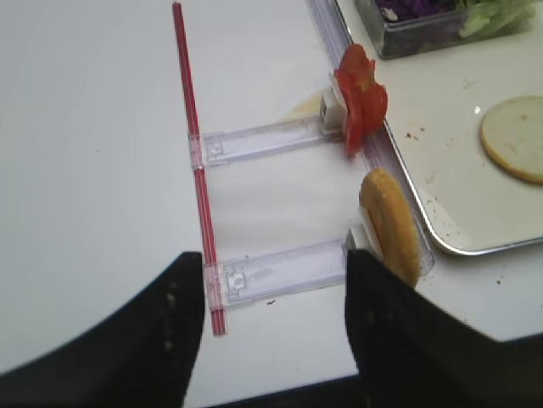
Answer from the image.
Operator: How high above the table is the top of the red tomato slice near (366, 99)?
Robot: Approx. 56 mm.
